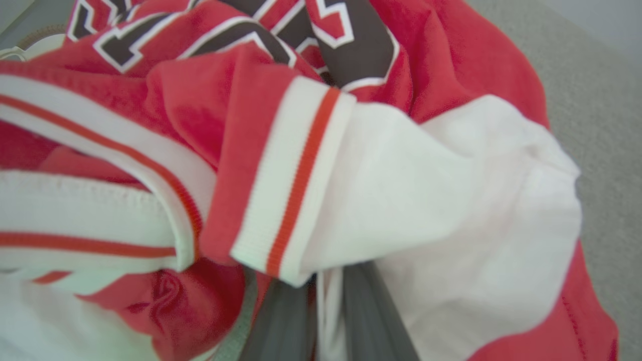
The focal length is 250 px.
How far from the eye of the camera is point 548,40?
13.6 centimetres
